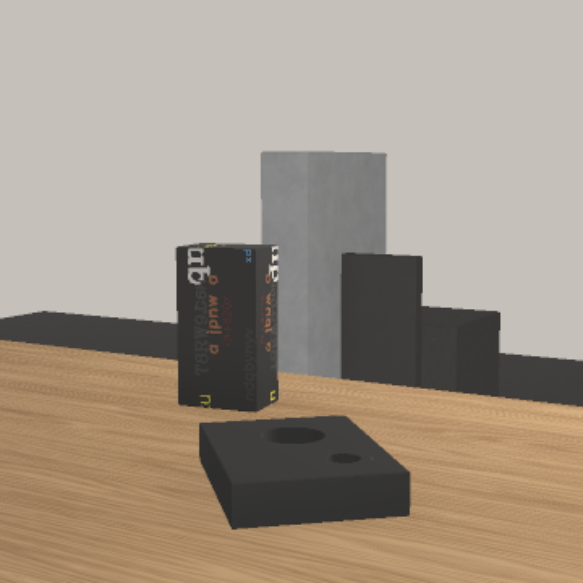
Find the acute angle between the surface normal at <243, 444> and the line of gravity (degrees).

0

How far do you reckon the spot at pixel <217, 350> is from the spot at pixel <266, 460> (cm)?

17.0

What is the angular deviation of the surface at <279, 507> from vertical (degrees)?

0

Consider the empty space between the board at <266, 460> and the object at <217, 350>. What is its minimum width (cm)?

8.6

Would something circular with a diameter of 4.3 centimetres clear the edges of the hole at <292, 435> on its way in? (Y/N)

N

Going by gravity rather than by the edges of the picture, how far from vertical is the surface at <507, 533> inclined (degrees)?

90

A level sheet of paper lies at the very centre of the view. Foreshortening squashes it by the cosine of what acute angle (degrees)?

83

